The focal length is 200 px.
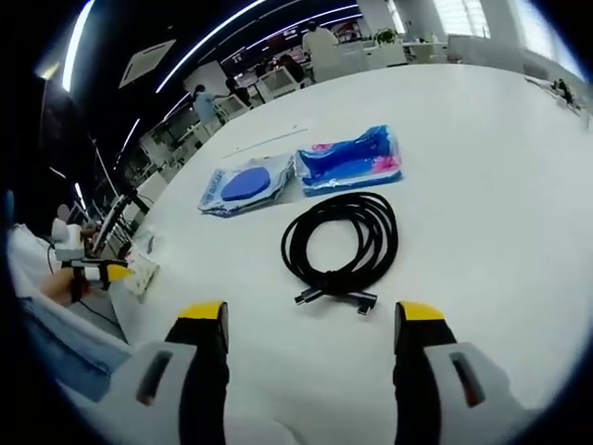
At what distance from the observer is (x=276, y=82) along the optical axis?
2236mm

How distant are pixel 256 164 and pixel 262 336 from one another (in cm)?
29.7

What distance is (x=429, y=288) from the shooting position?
4.79 inches

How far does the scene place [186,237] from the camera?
325 millimetres

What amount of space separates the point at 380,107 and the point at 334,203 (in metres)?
0.299

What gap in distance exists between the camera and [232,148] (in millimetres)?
569

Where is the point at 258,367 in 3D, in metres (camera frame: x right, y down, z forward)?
(-0.043, 0.133, 0.129)

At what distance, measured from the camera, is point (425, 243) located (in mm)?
147

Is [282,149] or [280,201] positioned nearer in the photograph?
[280,201]

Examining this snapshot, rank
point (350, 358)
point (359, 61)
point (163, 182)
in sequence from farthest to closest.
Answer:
point (163, 182), point (359, 61), point (350, 358)

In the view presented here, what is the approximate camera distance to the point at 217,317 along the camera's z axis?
85 millimetres

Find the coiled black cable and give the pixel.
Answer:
[341,243]

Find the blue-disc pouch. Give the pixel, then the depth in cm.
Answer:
(244, 185), 32.3 cm

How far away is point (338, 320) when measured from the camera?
0.452 ft

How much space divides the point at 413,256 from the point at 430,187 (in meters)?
0.086

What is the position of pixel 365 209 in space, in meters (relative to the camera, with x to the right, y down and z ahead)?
(0.060, -0.006, 0.192)

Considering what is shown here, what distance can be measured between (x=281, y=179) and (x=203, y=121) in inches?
148.92

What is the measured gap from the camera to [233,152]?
21.08 inches

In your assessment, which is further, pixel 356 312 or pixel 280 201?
pixel 280 201
